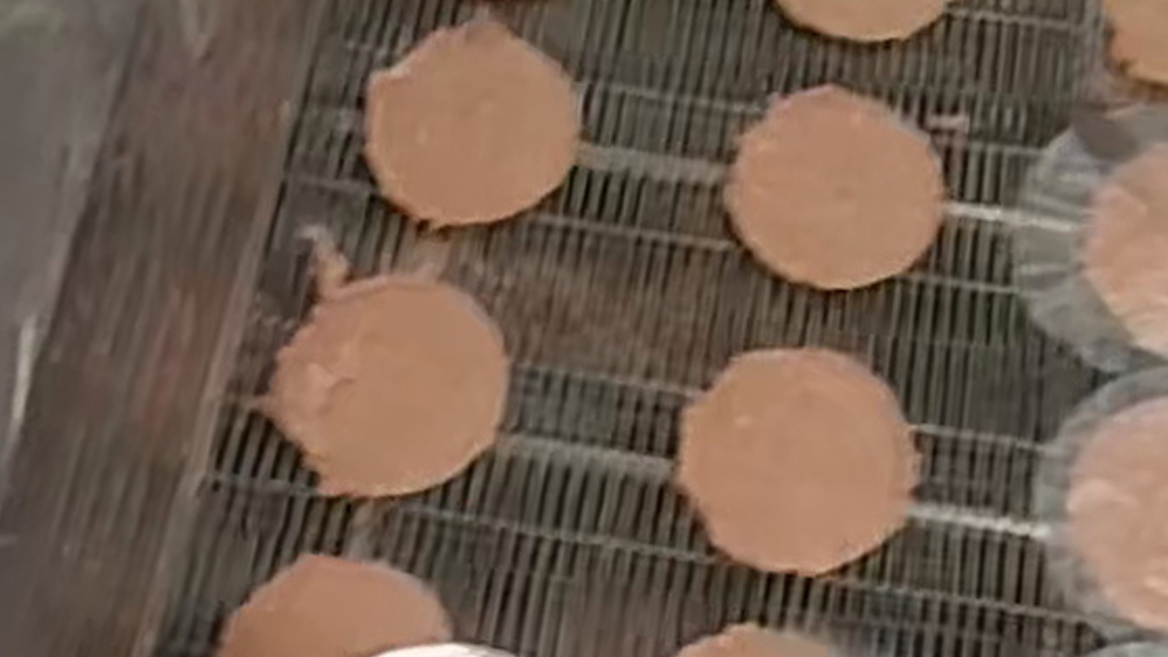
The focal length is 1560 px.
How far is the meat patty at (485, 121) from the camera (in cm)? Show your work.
Edge pixels: (363, 121), (582, 121)
Physical size ≈ 9.1 cm
Size in pixels = 582 − 363 = 219 px
Depth = focal length × physical size ÷ size in pixels = 1560 × 9.1 ÷ 219 = 64.8 cm
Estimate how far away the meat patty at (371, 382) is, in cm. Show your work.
Edge pixels: (424, 272), (355, 499)
Physical size ≈ 9.3 cm
Size in pixels = √((424 − 355)² + (499 − 272)²) = 237 px
Depth = focal length × physical size ÷ size in pixels = 1560 × 9.3 ÷ 237 = 61.2 cm
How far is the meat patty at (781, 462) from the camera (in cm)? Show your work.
Edge pixels: (676, 462), (919, 462)
Physical size ≈ 9.4 cm
Size in pixels = 919 − 676 = 243 px
Depth = focal length × physical size ÷ size in pixels = 1560 × 9.4 ÷ 243 = 60.3 cm
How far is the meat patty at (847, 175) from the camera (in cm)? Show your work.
Edge pixels: (722, 192), (945, 192)
Physical size ≈ 9.3 cm
Size in pixels = 945 − 722 = 223 px
Depth = focal length × physical size ÷ size in pixels = 1560 × 9.3 ÷ 223 = 65.1 cm
